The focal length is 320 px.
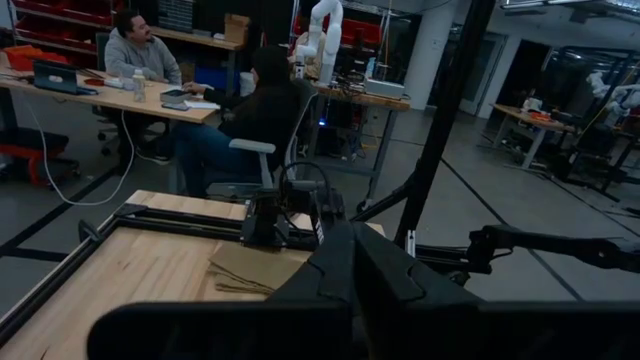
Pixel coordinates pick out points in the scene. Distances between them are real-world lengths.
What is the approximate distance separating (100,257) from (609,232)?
499.8 cm

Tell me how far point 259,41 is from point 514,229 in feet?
14.797

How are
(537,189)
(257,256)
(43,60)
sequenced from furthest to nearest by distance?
(537,189)
(43,60)
(257,256)

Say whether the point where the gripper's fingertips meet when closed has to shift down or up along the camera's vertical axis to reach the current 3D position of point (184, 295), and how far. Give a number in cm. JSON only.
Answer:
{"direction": "down", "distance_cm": 20.9}

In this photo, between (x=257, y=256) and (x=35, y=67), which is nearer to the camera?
(x=257, y=256)

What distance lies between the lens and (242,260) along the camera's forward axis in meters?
0.762

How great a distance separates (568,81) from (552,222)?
3.169m

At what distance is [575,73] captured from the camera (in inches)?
210.92

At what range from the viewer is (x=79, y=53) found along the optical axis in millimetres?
3643

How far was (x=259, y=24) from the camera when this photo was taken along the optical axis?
4.532m

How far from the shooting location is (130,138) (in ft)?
7.500

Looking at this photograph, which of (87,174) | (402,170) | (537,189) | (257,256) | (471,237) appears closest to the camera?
(257,256)

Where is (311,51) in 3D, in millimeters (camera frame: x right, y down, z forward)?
(-81, -995, 2437)

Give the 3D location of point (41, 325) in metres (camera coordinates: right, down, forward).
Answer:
(-0.472, 0.239, 0.539)

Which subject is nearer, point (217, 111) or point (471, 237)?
point (471, 237)

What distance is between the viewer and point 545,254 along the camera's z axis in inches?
120.78

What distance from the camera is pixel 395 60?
5303 mm

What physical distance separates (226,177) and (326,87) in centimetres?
107.2

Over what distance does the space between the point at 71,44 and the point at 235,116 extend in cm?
310.2

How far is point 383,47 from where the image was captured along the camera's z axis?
4681 mm

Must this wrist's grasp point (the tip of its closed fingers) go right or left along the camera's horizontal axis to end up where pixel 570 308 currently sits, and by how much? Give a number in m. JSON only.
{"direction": "right", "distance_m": 0.017}

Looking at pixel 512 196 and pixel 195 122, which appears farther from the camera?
pixel 512 196

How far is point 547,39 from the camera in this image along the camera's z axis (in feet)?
17.963

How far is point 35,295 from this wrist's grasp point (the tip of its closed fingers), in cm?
71.8

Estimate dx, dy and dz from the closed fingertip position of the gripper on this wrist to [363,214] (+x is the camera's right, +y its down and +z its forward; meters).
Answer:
(0.098, 0.063, 0.739)

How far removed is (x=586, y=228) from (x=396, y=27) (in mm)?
3866

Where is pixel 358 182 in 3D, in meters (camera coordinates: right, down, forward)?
(0.388, -0.008, 3.472)
